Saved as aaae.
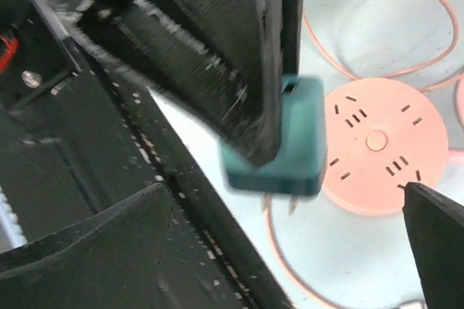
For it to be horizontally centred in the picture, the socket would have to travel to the left.
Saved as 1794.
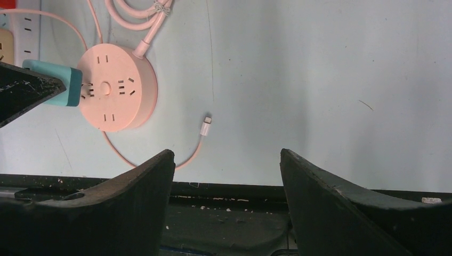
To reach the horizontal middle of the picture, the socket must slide right.
